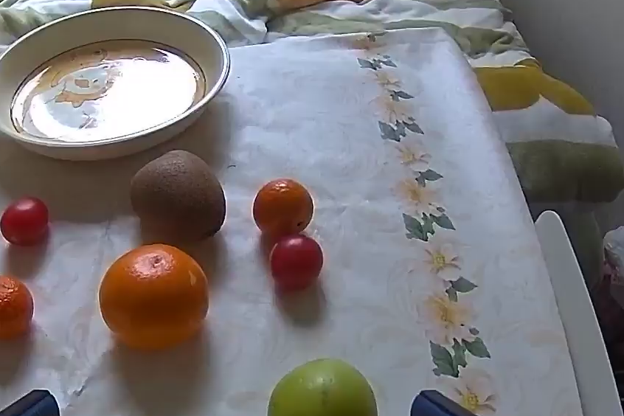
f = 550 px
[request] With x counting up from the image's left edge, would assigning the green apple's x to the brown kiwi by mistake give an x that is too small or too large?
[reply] too large
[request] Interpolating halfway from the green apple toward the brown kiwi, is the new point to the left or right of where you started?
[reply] left
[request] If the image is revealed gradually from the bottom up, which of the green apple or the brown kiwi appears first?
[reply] the green apple
